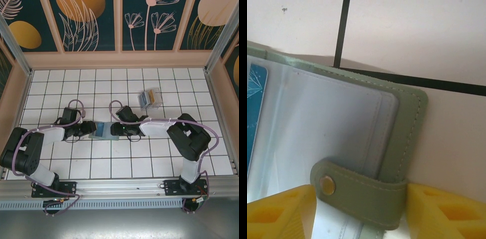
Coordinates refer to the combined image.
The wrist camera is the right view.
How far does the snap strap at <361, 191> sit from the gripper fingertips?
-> 0.7 centimetres.
